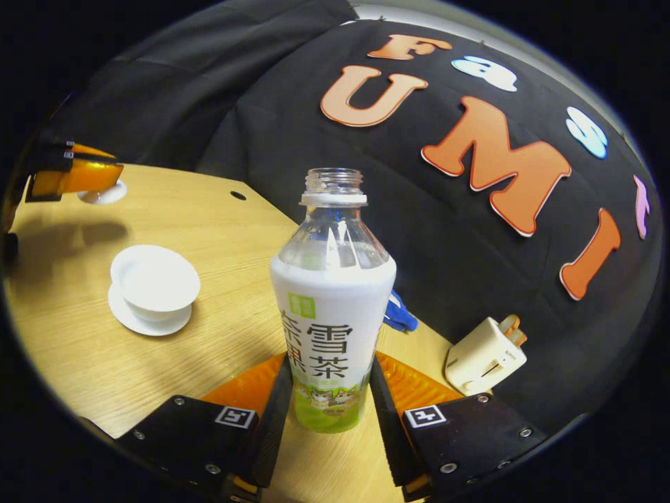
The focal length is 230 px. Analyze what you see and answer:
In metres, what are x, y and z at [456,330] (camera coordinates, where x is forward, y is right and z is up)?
(0.498, 0.327, -0.236)

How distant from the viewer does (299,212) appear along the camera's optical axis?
621mm

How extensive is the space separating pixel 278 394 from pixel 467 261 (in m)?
0.509

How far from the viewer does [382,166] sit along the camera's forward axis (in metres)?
0.518

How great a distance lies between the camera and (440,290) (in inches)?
19.75

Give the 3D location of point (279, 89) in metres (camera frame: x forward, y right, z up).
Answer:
(0.472, -0.155, 0.535)

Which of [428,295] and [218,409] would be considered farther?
[428,295]

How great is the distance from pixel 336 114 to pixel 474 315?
0.715 metres

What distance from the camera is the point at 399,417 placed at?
2.64 inches

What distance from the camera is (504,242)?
0.410 metres

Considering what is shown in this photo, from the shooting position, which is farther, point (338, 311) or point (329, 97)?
point (329, 97)

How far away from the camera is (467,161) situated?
423 millimetres

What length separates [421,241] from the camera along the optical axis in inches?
19.97

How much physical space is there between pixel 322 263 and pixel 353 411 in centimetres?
11.5

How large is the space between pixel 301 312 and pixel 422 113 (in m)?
0.605

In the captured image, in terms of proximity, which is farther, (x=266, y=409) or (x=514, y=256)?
(x=514, y=256)

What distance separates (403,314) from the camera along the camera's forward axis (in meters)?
0.464

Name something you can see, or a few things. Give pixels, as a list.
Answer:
- water bottle (331,308)
- open teacup (154,281)
